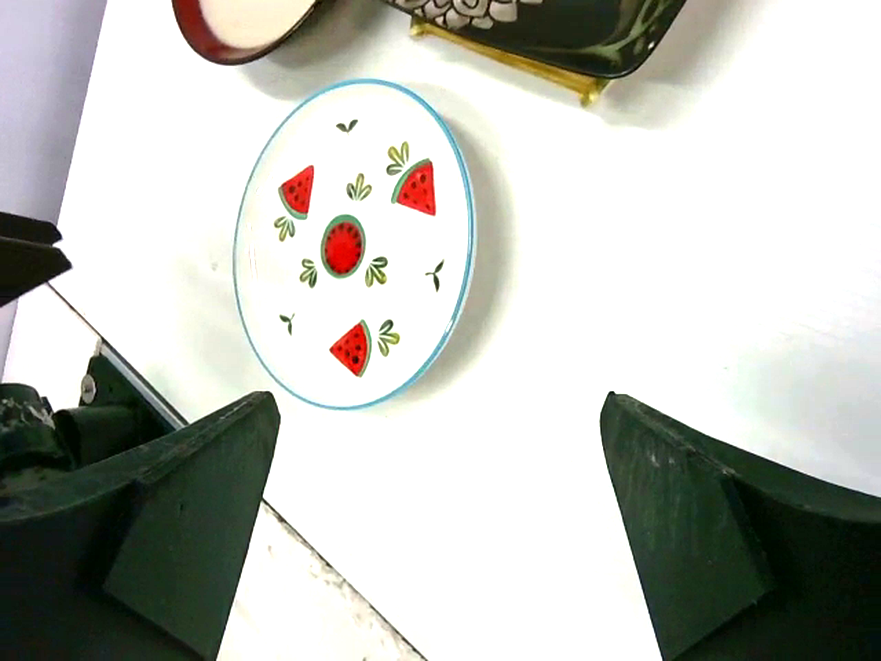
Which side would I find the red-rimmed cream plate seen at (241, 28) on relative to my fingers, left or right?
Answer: left
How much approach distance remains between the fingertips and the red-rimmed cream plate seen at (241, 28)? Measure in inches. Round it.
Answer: 13 inches
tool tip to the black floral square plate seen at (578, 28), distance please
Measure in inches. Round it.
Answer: 8 inches
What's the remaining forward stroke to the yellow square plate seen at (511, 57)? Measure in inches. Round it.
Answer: 8 inches
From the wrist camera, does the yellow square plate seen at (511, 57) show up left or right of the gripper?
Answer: right
